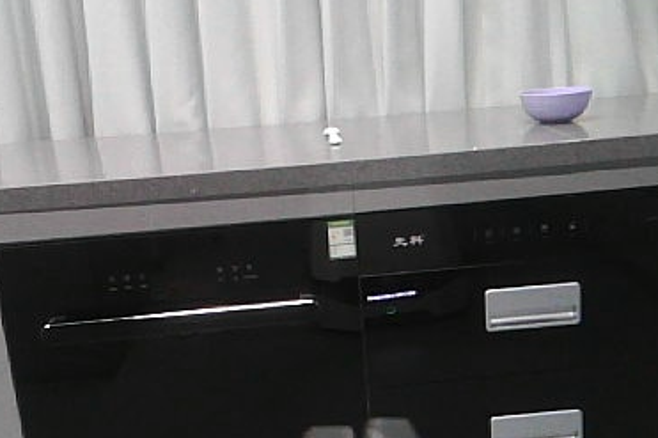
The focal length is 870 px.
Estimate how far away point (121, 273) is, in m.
1.42
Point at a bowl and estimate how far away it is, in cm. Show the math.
Location: (559, 103)
Edge pixels: (524, 107), (588, 102)
Apparent span = √((588 - 524)² + (107 - 102)²) = 64 px
Actual span ≈ 11.3 cm
Depth = focal length · actual span / apparent span = 870 · 11.3 / 64 = 153.6 cm
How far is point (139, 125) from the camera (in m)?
1.99
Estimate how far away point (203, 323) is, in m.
1.45
